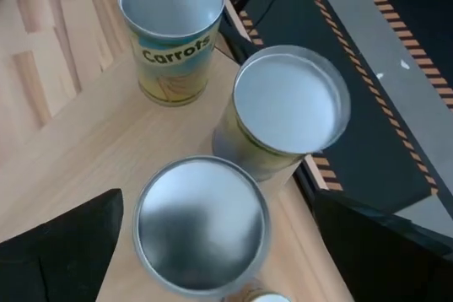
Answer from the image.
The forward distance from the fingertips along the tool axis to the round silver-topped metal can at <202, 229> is 1.6 centimetres.
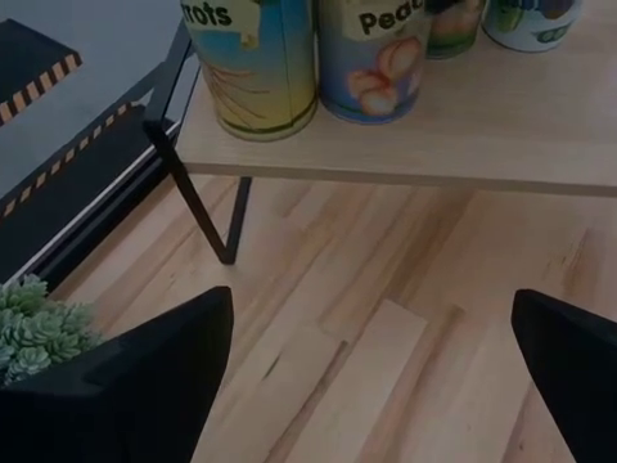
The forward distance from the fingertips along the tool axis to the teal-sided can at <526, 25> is 22.0 centimetres.
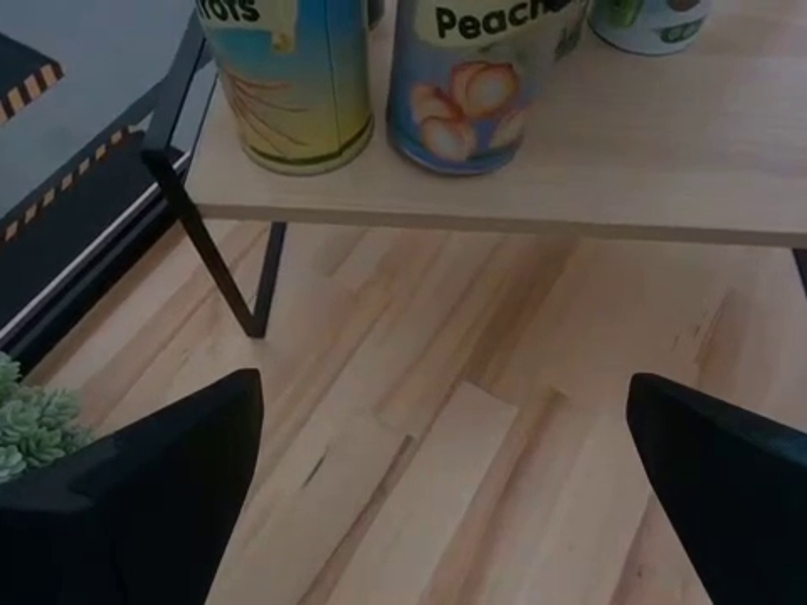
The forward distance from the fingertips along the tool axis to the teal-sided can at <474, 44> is 12.3 centimetres.
